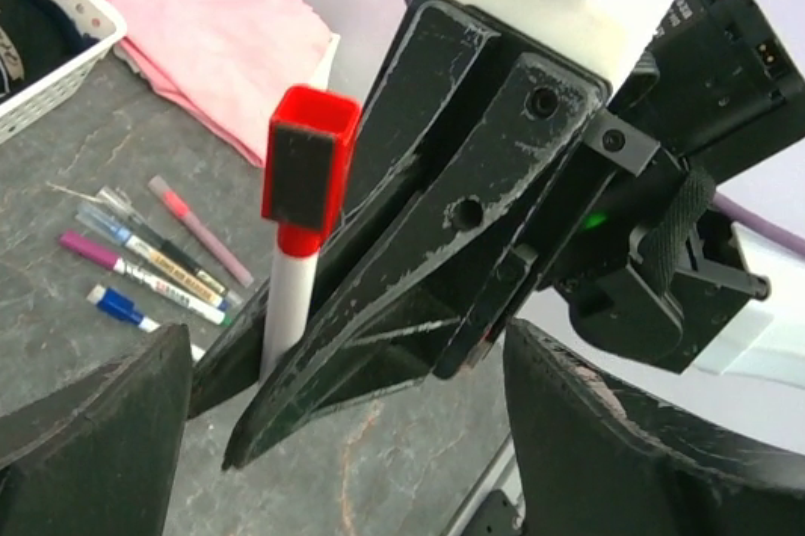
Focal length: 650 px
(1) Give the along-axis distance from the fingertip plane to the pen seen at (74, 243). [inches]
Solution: Roughly 8.7 inches ahead of the tips.
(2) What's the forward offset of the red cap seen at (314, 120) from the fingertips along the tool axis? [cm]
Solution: 0.6 centimetres along the approach axis.
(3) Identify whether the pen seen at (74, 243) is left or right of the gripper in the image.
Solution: Left!
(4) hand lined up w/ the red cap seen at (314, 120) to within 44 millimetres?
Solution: no
